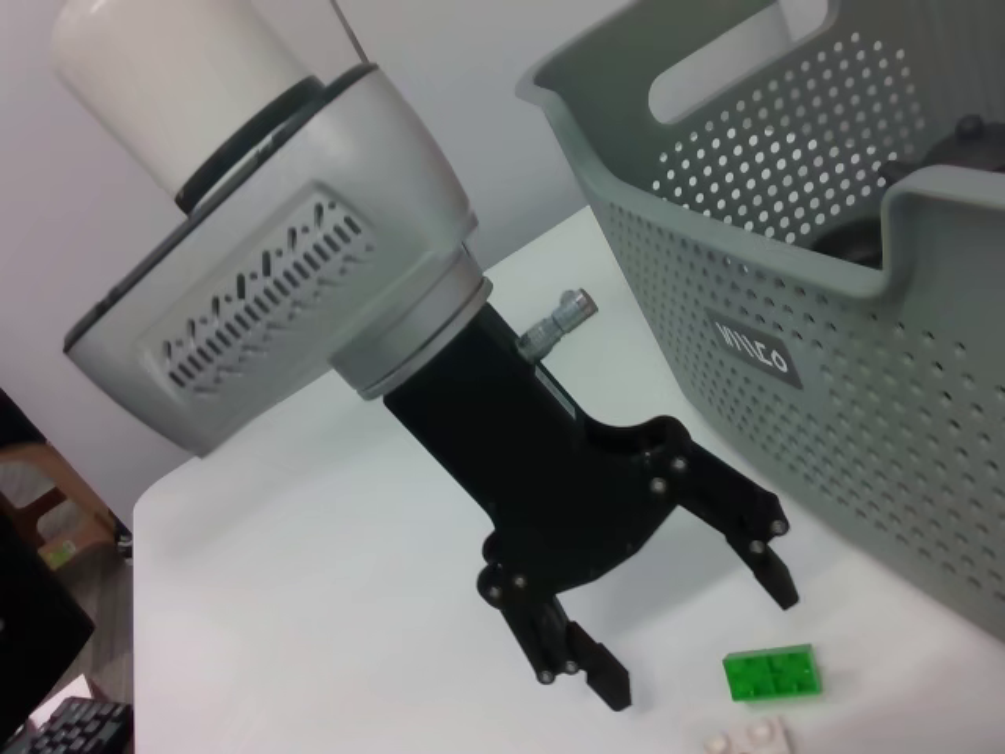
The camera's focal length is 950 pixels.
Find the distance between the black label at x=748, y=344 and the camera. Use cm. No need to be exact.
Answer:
36
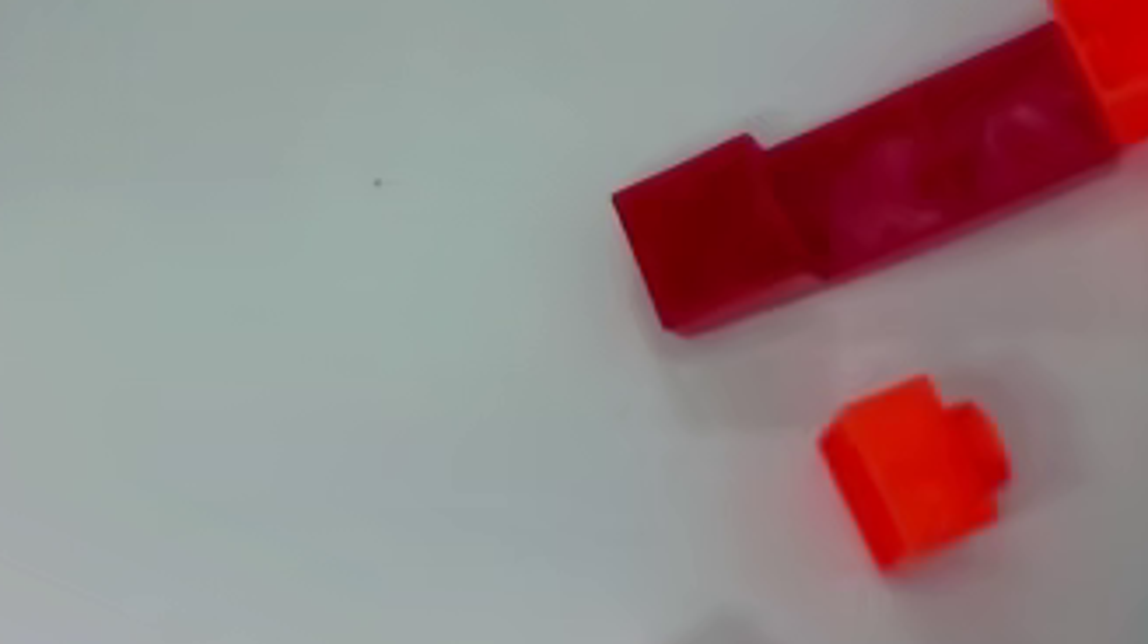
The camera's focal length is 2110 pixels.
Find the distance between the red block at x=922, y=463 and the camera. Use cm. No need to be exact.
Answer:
21
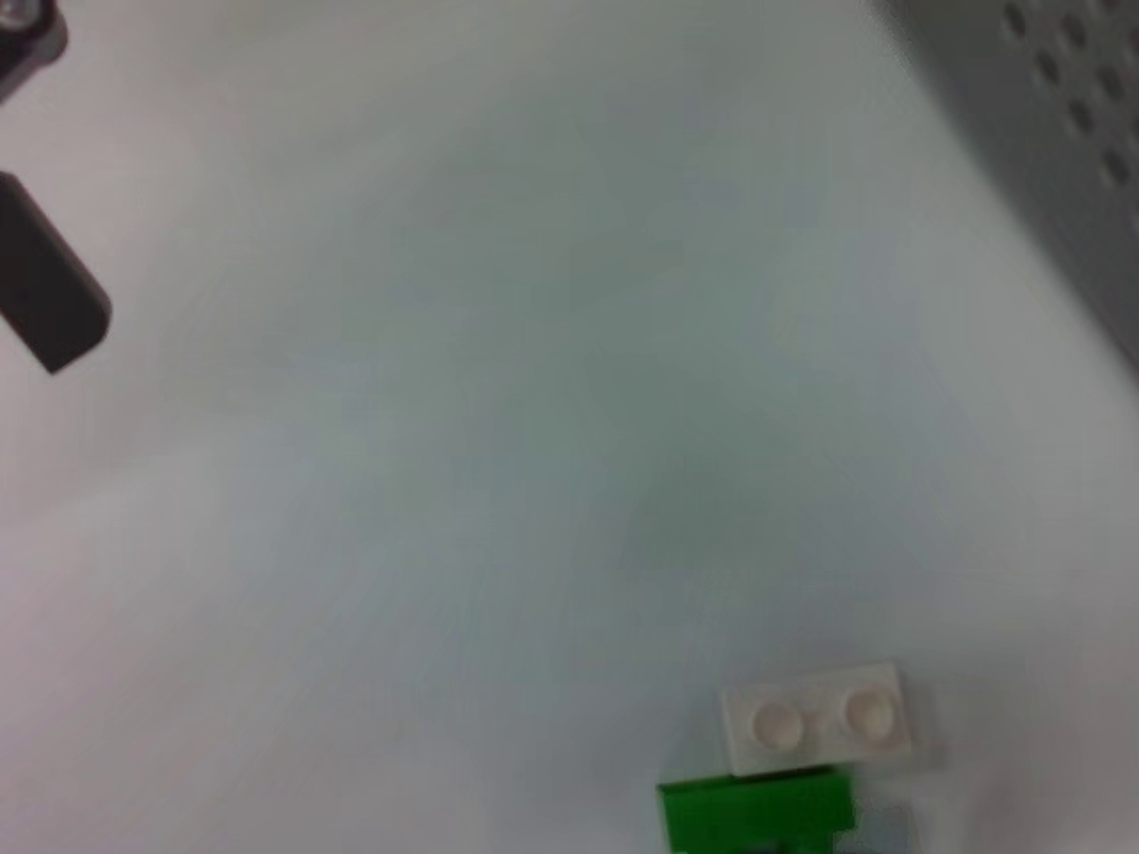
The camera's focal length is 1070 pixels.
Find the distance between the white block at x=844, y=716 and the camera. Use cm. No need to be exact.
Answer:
19
